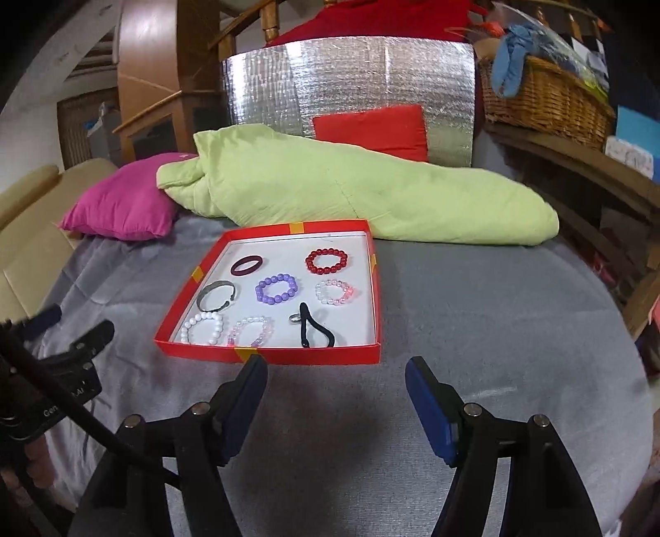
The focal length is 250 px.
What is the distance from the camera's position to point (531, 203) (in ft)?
1.133

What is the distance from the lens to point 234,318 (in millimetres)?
300

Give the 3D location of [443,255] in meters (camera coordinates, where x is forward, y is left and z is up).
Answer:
(0.381, -0.175, 0.058)

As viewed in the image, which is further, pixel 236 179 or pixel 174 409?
pixel 236 179

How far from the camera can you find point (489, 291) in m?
0.308

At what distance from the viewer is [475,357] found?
9.10 inches

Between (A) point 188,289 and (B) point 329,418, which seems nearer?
(B) point 329,418

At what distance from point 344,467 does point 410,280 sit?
249 mm

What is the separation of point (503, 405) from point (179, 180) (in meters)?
0.664

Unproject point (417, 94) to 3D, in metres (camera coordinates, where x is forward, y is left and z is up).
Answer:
(0.690, -0.305, 0.724)

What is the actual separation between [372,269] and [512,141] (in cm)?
74.3

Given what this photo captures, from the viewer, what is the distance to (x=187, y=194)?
45.5 cm

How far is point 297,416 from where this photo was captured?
203 millimetres

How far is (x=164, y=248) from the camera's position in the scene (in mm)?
517

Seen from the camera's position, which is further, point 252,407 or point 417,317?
point 417,317

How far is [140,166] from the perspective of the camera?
0.508 metres

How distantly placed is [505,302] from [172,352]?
1.417 ft

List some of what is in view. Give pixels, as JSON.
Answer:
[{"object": "red tray", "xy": [268, 355]}, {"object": "wicker basket", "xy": [545, 99]}, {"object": "purple bead bracelet", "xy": [276, 289]}]
